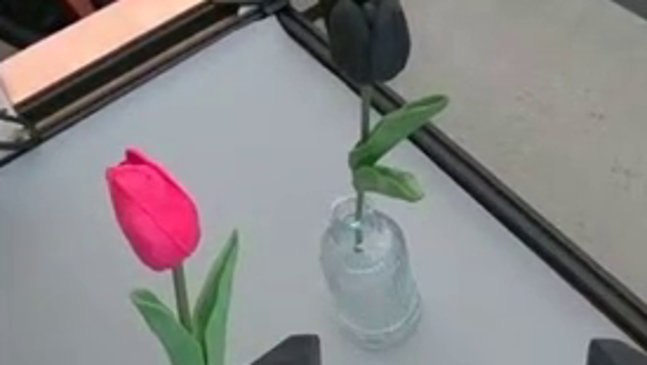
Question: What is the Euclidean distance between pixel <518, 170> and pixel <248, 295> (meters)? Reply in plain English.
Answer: The direct distance between pixel <518, 170> and pixel <248, 295> works out to 1.25 m.

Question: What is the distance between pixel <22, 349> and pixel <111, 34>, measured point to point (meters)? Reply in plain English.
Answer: The vector from pixel <22, 349> to pixel <111, 34> has a length of 0.39 m.

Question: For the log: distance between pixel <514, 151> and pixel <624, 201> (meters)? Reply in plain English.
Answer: The Euclidean distance from pixel <514, 151> to pixel <624, 201> measures 0.29 m.

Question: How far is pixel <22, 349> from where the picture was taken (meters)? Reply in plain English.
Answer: In camera coordinates, pixel <22, 349> has a depth of 0.63 m.

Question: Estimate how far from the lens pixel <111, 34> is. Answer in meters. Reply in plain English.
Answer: Measured from the camera, pixel <111, 34> is 0.88 m away.

